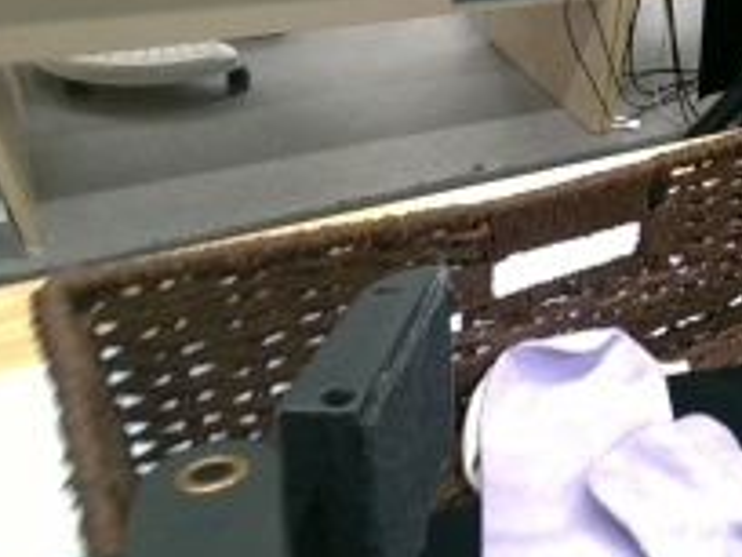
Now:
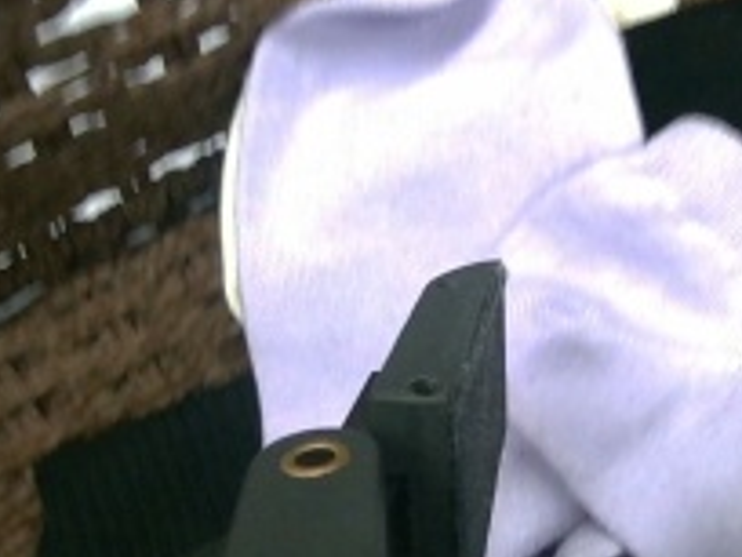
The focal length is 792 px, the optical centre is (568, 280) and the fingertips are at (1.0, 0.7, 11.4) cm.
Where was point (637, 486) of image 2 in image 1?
[670, 553]
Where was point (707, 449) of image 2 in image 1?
[701, 546]
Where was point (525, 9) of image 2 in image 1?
[619, 361]
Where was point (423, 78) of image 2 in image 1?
[570, 383]
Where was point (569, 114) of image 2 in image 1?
[639, 406]
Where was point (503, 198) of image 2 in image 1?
[606, 438]
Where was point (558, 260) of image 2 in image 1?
[631, 464]
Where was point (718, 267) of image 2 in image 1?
[708, 475]
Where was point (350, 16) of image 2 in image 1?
[540, 349]
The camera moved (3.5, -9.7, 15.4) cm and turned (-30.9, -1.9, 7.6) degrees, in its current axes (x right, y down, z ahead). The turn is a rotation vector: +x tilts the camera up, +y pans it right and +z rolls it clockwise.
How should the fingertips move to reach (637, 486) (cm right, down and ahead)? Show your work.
In image 1: (670, 553)
Lens distortion: small
Without the rotation = (670, 553) rotated by (30.9, 1.9, -7.6) degrees = (700, 97)
Disparity in y = 97 − 486 = -389 px
Pixels from centre = 97 − 280 = -183 px
Depth = (focal length × move down − pixels from centre × move ahead) ÷ disparity = (792 × (-9.7) − (-183) × 15.4) ÷ (-389) = (-7682.4 − (-2818.2)) ÷ (-389) = -4864.2 ÷ (-389) = 12.5 cm
Right of the camera = (x − centre x) × depth ÷ focal length = (637 − 568) × 12.5 ÷ 792 = 1.1 cm
Down from the camera = (y − centre y) × depth ÷ focal length = (486 − 280) × 12.5 ÷ 792 = 3.3 cm
Offset = (right, down, depth) − fingertips = (1.1, 3.3, 12.5) − (1.0, 0.7, 11.4) = (0.1, 2.6, 1.1) cm
Between the fingers? no
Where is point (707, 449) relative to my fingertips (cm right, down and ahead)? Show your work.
In image 1: (701, 546)
Lens distortion: small
Without the rotation = (701, 546) rotated by (30.9, 1.9, -7.6) degrees = (730, 87)
Disparity in y = 87 − 449 = -362 px
Pixels from centre = 87 − 280 = -193 px
Depth = (focal length × move down − pixels from centre × move ahead) ÷ disparity = (792 × (-9.7) − (-193) × 15.4) ÷ (-362) = (-7682.4 − (-2972.2)) ÷ (-362) = -4710.2 ÷ (-362) = 13.0 cm
Right of the camera = (x − centre x) × depth ÷ focal length = (707 − 568) × 13.0 ÷ 792 = 2.3 cm
Down from the camera = (y − centre y) × depth ÷ focal length = (449 − 280) × 13.0 ÷ 792 = 2.8 cm
Offset = (right, down, depth) − fingertips = (2.3, 2.8, 13.0) − (1.0, 0.7, 11.4) = (1.3, 2.1, 1.6) cm
Between the fingers? no
